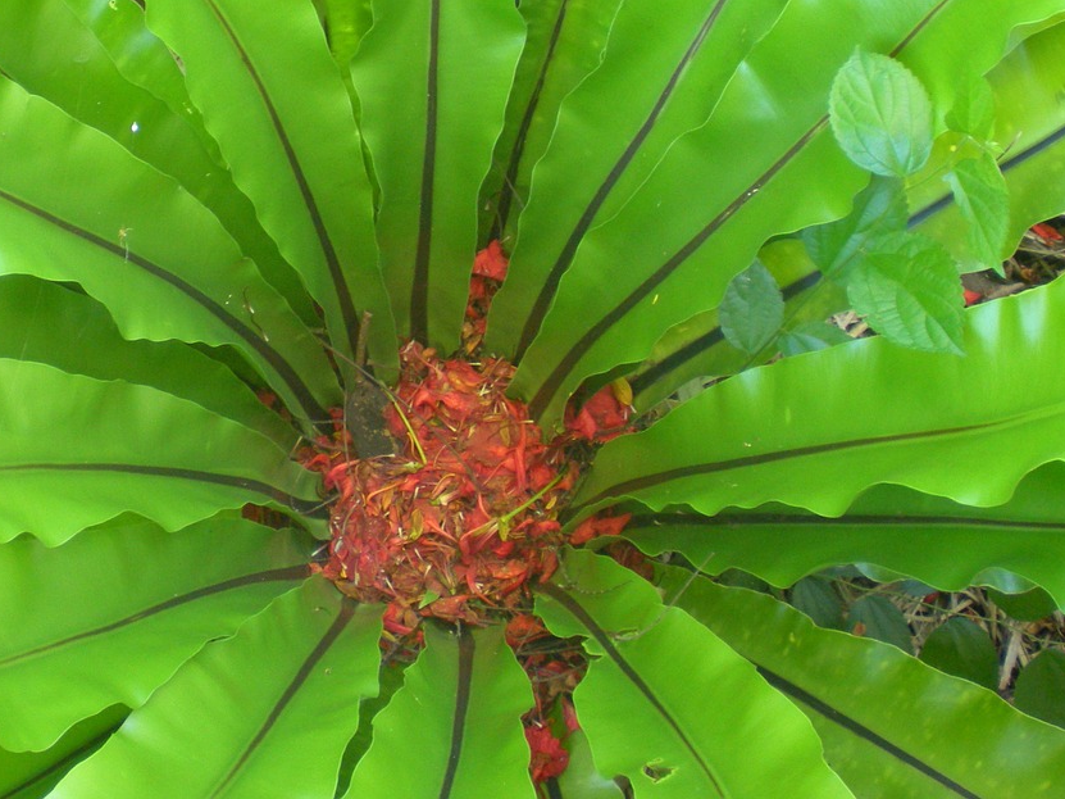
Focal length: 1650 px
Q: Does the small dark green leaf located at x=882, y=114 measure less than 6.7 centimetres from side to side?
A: Yes
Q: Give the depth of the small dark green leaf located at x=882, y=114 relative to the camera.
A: Around 86.6 centimetres
